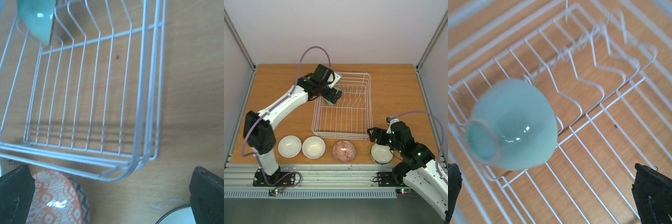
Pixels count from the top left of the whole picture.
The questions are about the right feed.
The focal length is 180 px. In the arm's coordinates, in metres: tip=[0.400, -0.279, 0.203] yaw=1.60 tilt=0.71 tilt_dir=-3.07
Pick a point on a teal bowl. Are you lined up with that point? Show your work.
Teal bowl: at (510, 130)
Where the gripper would land if lowered straight down: (550, 164)
Offset right in the image ~ -0.039 m
Offset up in the image ~ 0.036 m
Image right, in the arm's axes = (cos(yaw), sin(yaw)) = (cos(1.60), sin(1.60)) = (-0.029, 1.000)
Image up, in the arm's axes = (-sin(yaw), cos(yaw)) = (-1.000, -0.029)
Move = offset right * image right + offset up * image up = -0.039 * (-0.029, 1.000) + 0.036 * (-1.000, -0.029) = (-0.035, -0.040) m
New position = tip + move = (0.400, -0.279) + (-0.035, -0.040) = (0.365, -0.319) m
Distance to move = sqrt((-0.035)**2 + (-0.040)**2) = 0.053 m
Lined up (within 0.02 m)? 0.053 >= 0.02, so no
